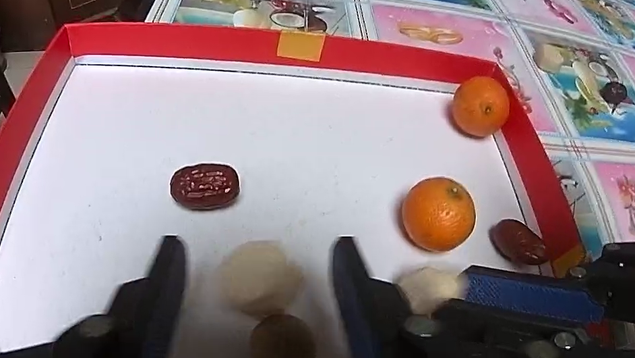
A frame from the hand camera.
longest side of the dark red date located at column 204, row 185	28 mm
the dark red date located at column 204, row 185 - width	19 mm
